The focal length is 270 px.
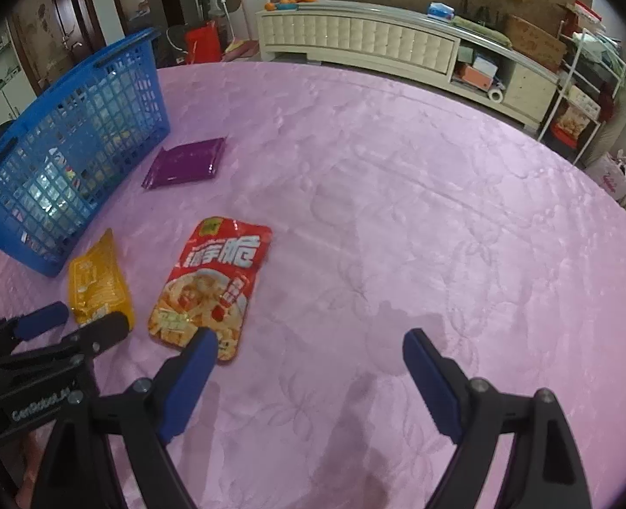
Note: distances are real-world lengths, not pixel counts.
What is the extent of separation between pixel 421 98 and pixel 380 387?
1.006ft

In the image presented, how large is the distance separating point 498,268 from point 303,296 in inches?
5.30

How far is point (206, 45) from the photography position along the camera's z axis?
1226 mm

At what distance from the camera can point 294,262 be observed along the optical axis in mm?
157

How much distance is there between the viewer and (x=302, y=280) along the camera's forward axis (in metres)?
0.15

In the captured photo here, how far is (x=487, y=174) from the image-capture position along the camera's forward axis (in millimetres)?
196

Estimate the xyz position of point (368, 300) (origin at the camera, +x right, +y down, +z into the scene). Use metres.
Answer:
(0.031, 0.025, 0.144)

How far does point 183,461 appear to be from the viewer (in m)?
0.10

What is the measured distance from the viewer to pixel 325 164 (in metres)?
0.20

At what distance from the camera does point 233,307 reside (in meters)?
0.14

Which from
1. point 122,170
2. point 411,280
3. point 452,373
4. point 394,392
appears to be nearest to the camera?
point 452,373

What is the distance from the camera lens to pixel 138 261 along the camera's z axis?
0.16 meters

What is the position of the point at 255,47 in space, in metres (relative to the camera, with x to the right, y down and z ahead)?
(-0.402, -1.489, 1.437)

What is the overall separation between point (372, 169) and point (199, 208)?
0.14 m

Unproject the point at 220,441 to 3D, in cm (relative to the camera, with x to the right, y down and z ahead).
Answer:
(-4.7, 9.7, 10.6)

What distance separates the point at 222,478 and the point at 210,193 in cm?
19.1

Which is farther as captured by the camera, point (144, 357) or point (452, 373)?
point (144, 357)

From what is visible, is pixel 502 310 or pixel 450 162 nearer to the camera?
pixel 502 310

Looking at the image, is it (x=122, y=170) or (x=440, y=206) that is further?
(x=122, y=170)

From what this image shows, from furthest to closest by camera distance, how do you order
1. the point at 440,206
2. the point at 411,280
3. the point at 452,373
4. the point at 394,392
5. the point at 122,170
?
the point at 122,170 → the point at 440,206 → the point at 411,280 → the point at 394,392 → the point at 452,373

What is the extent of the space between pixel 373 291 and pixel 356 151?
123 mm

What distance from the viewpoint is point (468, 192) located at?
18.4cm

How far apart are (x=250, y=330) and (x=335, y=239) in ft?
0.25
